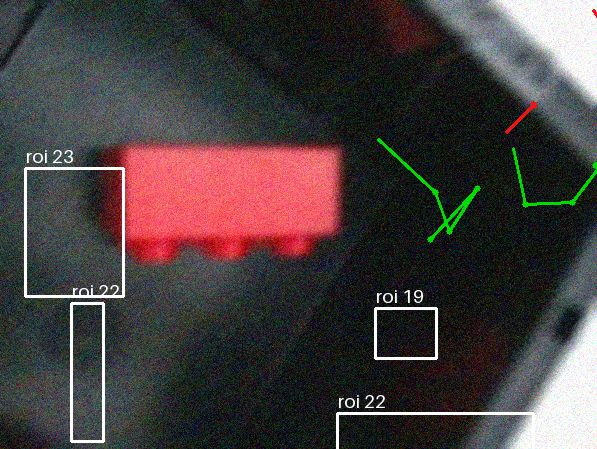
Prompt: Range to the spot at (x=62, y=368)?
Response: 0.169 m

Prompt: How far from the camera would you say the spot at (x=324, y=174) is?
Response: 0.159 m

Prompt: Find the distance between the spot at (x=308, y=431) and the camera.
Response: 0.166 m

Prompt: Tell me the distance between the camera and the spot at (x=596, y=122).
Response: 0.130 m

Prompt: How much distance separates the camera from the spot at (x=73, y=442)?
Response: 0.171 m

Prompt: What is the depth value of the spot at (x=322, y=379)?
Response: 0.174 m

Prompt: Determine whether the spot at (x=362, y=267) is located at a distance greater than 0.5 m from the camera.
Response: no

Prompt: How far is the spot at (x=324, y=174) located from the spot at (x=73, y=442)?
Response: 0.091 m

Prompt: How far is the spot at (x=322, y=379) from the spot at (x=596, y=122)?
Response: 0.085 m

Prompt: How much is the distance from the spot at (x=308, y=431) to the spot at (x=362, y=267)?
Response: 0.047 m

